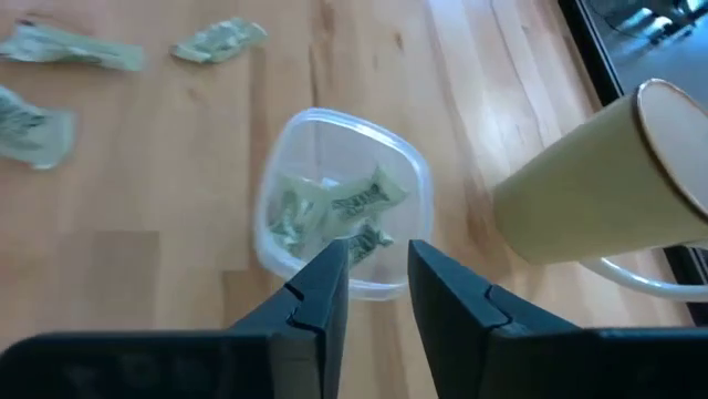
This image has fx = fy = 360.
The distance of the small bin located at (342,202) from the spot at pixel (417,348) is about 9.8 cm.
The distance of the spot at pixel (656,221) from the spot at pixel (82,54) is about 32.1 cm.
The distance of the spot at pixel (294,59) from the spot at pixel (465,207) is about 16.7 cm.
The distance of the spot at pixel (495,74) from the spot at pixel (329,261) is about 33.4 cm.
